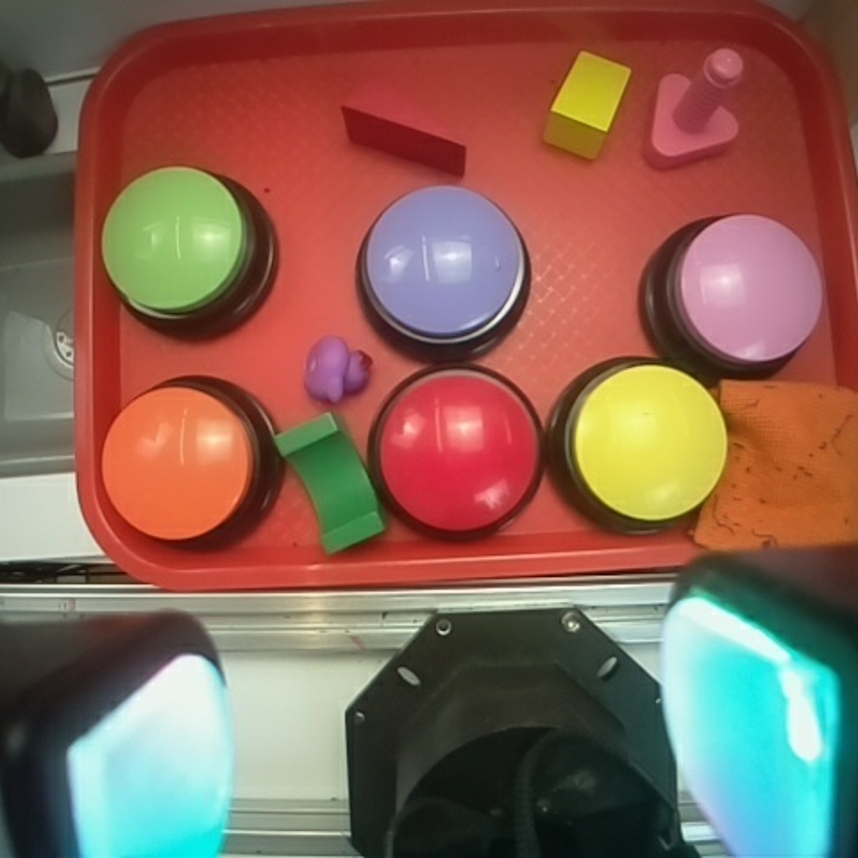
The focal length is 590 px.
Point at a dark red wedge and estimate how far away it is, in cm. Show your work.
Position in the image: (403, 133)
Edges: (343, 122), (465, 162)
Apparent size = sqrt((465 - 343)^2 + (162 - 122)^2) = 128 px
Actual size ≈ 6.6 cm
Depth = focal length * actual size / apparent size = 590 * 6.6 / 128 = 30.4 cm
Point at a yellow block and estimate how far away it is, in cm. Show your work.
Position in the image: (590, 104)
Edges: (558, 94), (614, 115)
Apparent size = sqrt((614 - 558)^2 + (115 - 94)^2) = 60 px
Actual size ≈ 2.9 cm
Depth = focal length * actual size / apparent size = 590 * 2.9 / 60 = 28.5 cm
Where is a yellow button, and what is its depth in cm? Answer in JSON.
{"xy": [646, 442], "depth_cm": 26.7}
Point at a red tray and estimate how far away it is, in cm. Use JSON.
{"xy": [485, 38], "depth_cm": 31.0}
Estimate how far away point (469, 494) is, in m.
0.269
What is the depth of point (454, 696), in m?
0.246
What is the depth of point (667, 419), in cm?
26.8
